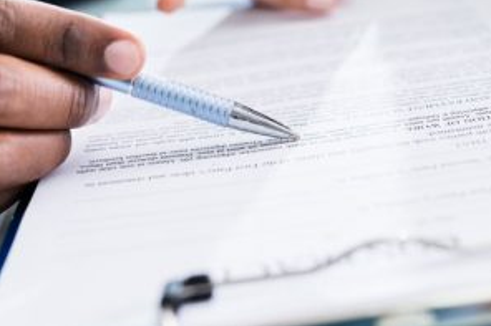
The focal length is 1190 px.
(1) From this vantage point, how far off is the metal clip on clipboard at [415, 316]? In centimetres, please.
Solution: 30.7
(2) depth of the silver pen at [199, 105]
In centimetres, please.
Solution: 38.1
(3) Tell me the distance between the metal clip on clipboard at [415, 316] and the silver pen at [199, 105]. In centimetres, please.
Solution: 10.9
